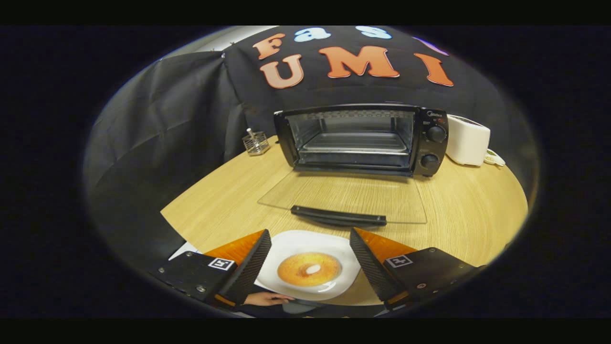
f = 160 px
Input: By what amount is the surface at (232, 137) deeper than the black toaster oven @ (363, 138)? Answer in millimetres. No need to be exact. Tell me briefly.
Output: Around 562 millimeters deeper.
